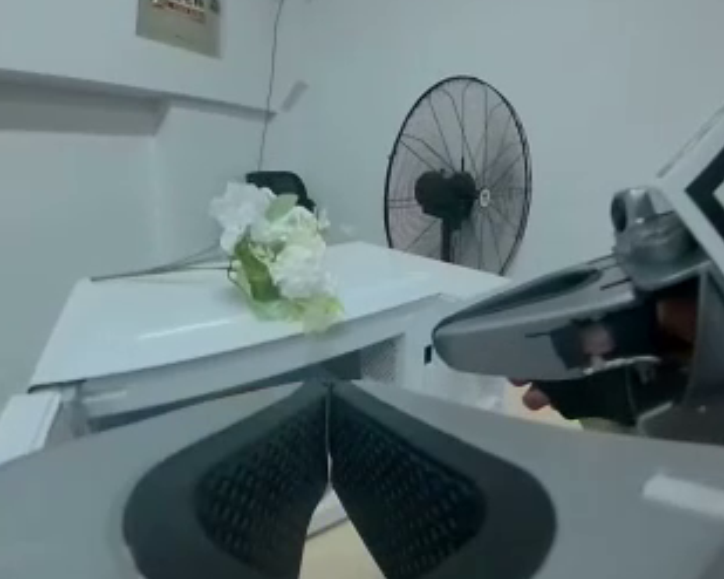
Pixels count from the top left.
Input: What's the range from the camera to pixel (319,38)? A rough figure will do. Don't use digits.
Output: one hundred fifty-one centimetres
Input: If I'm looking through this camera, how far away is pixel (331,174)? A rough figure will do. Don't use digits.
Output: one hundred seventy-three centimetres
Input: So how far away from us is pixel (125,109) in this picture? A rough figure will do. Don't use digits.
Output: one hundred three centimetres
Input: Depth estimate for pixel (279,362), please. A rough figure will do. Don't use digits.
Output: twenty-seven centimetres
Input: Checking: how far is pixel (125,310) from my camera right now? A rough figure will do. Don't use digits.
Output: twenty-nine centimetres
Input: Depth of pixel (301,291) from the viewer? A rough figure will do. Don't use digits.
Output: twenty-eight centimetres
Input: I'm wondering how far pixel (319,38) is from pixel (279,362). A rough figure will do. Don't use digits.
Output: one hundred eighty-two centimetres
